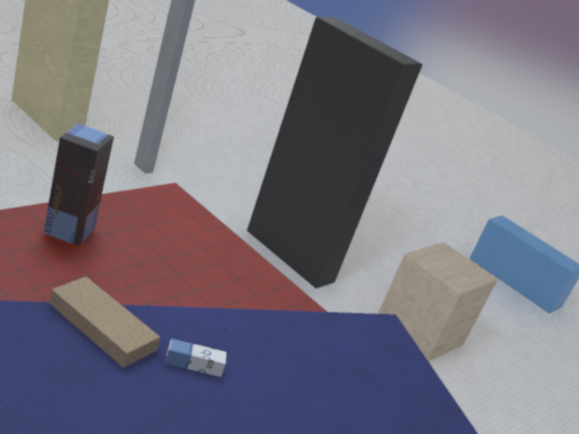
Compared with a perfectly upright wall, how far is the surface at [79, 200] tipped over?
About 0 degrees.
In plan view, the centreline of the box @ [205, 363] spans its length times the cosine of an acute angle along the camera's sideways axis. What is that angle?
About 1 degree.
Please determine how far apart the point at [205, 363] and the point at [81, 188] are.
About 288 millimetres.
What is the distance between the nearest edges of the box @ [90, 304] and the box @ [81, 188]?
About 97 millimetres.
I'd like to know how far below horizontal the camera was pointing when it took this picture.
About 27 degrees.
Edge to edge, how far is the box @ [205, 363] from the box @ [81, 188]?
About 224 millimetres.
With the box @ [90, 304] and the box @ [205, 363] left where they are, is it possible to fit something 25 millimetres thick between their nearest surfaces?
No.
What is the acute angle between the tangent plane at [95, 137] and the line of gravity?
About 90 degrees.
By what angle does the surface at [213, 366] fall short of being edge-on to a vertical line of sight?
About 0 degrees.
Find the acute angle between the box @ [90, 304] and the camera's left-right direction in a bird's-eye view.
About 37 degrees.
